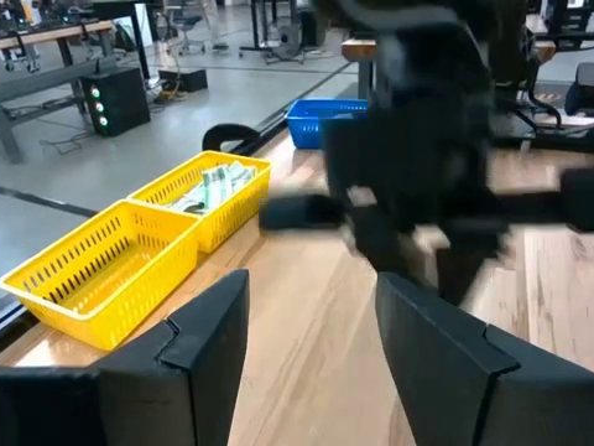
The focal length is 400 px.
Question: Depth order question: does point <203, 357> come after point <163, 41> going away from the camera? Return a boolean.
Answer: false

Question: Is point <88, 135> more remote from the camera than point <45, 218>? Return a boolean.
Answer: true

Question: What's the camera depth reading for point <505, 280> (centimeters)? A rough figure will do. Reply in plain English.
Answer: In this image, the depth of point <505, 280> is roughly 39 centimetres.

